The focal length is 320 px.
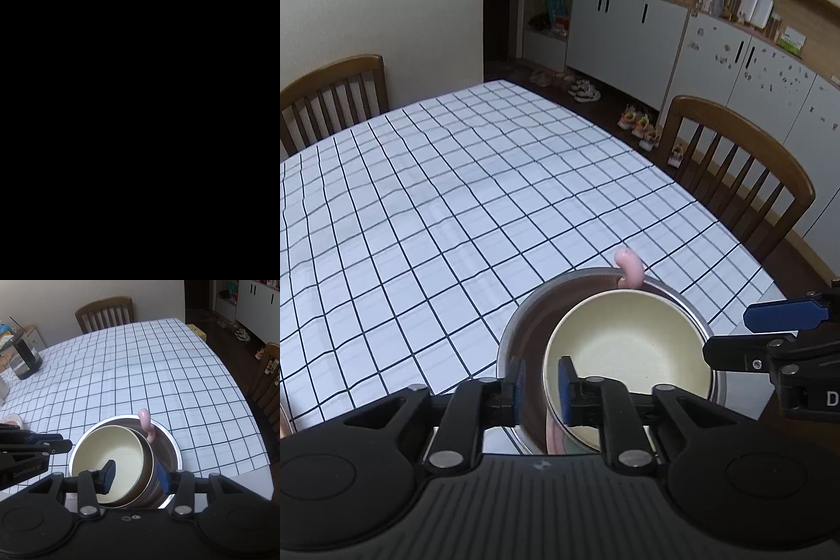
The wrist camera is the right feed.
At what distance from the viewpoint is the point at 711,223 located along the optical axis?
1.404ft

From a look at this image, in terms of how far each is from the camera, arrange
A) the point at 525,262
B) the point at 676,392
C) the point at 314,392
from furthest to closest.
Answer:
the point at 525,262 → the point at 314,392 → the point at 676,392

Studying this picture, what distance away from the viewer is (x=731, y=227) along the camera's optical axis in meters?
0.832

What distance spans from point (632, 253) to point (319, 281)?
0.339 m

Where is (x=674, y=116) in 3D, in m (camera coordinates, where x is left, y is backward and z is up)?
(-0.309, -0.744, 0.436)

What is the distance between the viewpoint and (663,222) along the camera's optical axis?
0.415 metres

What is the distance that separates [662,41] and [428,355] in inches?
85.07

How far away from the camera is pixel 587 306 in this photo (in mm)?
222

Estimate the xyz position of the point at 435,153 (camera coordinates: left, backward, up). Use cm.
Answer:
(19.1, -45.1, 19.8)

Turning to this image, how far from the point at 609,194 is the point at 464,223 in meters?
0.202

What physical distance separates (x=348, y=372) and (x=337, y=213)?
236mm

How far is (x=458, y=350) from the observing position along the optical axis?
0.927 ft

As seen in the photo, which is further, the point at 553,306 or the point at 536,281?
the point at 536,281

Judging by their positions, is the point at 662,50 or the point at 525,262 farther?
the point at 662,50

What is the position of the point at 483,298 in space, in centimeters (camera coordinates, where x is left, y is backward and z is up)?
(7.6, -31.8, -1.8)

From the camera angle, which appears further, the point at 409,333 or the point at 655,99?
the point at 655,99

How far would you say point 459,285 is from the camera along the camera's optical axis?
32.2 cm

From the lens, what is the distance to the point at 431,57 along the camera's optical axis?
3.202 ft

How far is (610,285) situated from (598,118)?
6.949 feet

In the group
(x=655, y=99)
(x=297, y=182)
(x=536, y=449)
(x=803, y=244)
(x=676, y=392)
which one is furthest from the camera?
(x=655, y=99)

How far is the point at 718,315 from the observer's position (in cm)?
33.9

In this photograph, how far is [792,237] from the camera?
1.580 m

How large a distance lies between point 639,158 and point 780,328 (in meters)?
0.415
